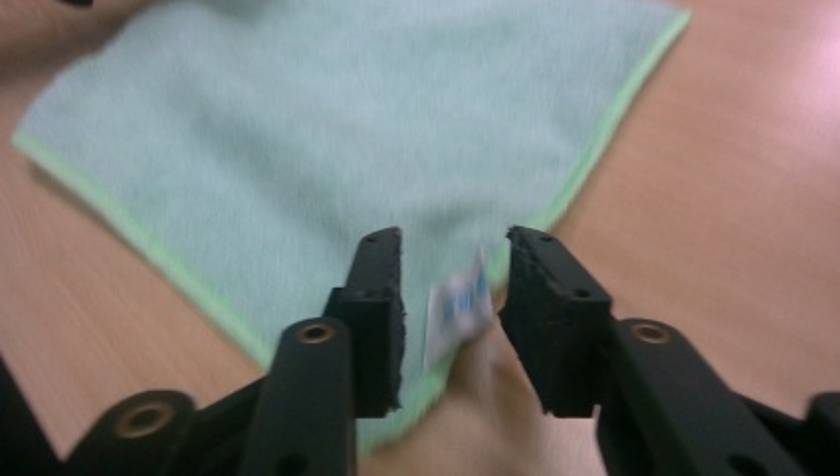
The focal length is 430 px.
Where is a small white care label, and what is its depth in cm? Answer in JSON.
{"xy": [456, 308], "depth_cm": 11.7}
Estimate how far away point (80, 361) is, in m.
0.132
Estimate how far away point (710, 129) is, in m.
0.161
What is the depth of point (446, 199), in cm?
15.5
